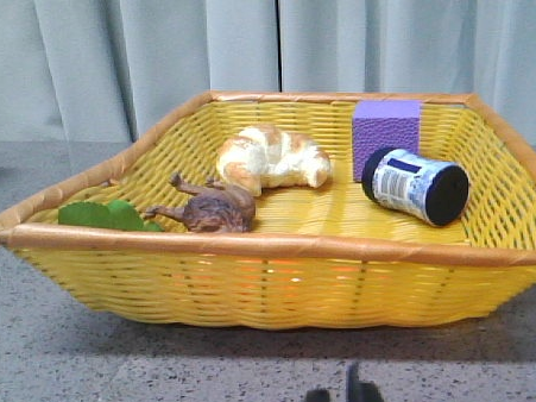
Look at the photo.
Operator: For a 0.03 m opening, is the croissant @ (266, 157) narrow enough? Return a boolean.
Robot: false
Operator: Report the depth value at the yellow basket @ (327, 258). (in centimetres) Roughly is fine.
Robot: about 26 cm
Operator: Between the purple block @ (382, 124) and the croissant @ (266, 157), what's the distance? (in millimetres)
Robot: about 105 mm
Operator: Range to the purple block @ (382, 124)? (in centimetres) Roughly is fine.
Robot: about 51 cm
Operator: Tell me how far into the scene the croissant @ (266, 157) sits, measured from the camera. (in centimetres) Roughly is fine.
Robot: about 50 cm
